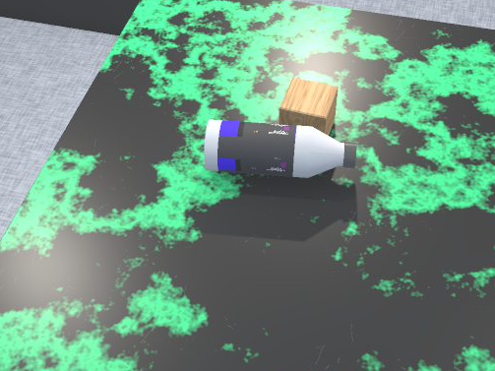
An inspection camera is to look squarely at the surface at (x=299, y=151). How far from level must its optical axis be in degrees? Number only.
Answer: 48
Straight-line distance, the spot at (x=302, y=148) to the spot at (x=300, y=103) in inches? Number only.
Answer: 2.6
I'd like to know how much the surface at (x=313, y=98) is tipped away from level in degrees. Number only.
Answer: 0
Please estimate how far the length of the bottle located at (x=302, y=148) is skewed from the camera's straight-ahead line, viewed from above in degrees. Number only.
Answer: 83
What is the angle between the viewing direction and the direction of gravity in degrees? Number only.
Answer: 40
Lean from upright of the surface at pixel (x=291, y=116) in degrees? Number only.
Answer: 1
